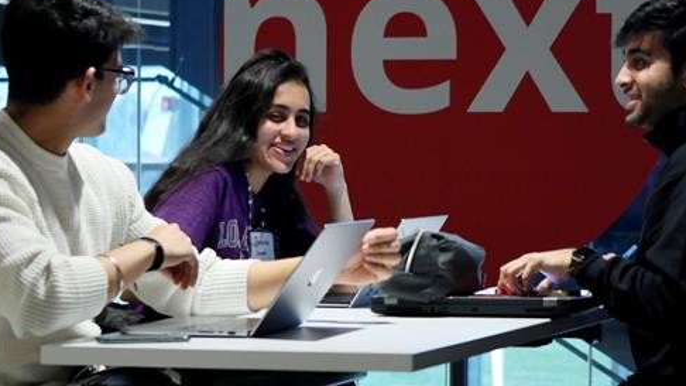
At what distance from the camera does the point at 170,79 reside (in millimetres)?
5403

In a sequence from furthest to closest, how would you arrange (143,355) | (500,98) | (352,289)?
1. (500,98)
2. (352,289)
3. (143,355)

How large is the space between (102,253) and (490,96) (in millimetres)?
2428

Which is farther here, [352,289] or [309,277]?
[352,289]

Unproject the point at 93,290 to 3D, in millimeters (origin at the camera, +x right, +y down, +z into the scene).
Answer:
(-371, 145, 2374)

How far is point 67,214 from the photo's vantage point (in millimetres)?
2666

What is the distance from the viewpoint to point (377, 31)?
16.5 feet

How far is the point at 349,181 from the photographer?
198 inches

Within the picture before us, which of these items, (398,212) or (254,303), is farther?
(398,212)

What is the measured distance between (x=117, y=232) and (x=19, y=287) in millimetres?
600

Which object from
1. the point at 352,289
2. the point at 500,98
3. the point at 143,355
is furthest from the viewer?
the point at 500,98

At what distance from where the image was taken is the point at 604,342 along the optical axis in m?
5.17

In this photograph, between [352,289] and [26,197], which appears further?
[352,289]

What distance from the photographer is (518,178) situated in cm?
495

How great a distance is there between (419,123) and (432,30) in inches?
11.6

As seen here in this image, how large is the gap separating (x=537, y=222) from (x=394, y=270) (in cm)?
205

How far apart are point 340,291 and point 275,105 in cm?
45

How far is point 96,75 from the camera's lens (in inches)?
103

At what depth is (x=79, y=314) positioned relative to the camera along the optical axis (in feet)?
7.73

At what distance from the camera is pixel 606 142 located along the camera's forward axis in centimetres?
487

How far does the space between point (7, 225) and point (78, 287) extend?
0.45ft

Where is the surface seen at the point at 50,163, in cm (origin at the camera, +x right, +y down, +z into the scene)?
(-48, -5, 261)

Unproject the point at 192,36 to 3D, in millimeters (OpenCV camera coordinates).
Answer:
(-505, -526, 5378)
